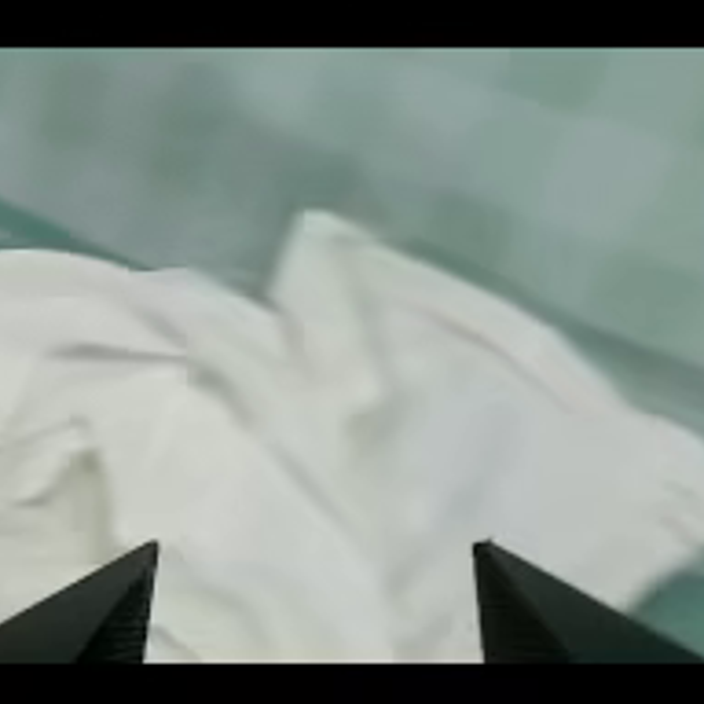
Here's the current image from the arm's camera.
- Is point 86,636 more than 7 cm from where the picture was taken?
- yes
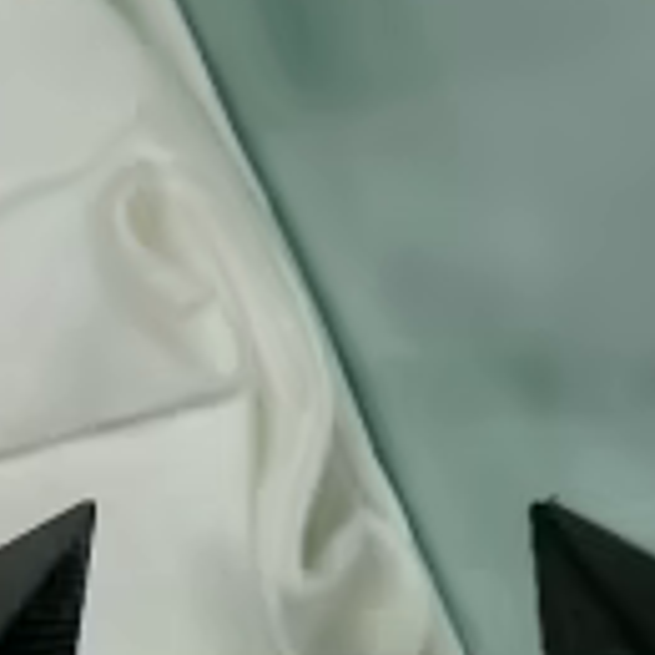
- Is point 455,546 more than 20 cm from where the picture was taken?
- yes
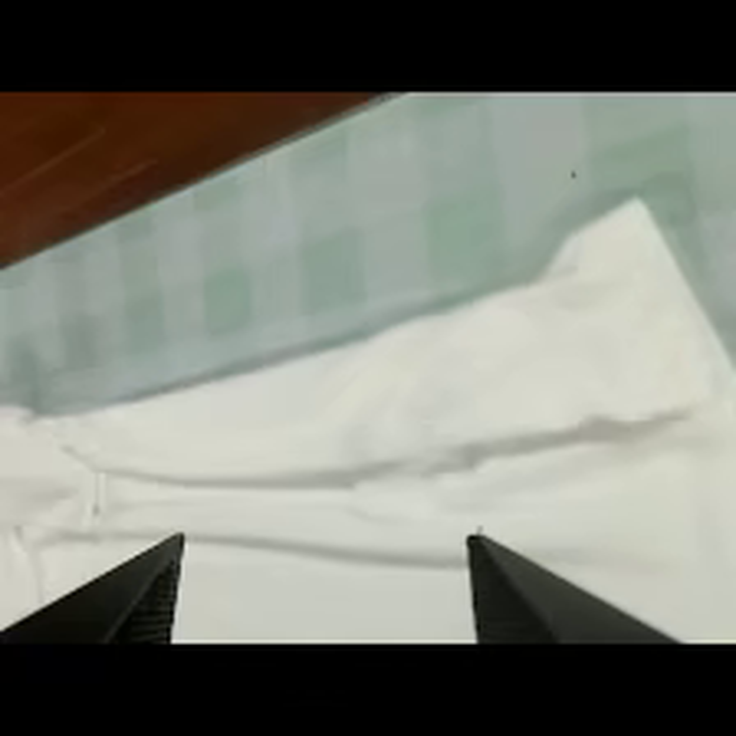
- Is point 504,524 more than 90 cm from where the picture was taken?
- no
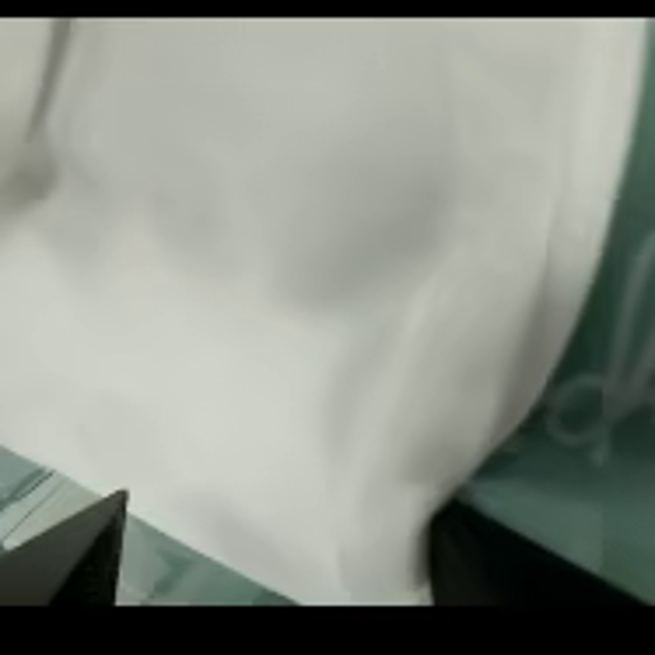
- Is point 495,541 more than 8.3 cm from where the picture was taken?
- yes
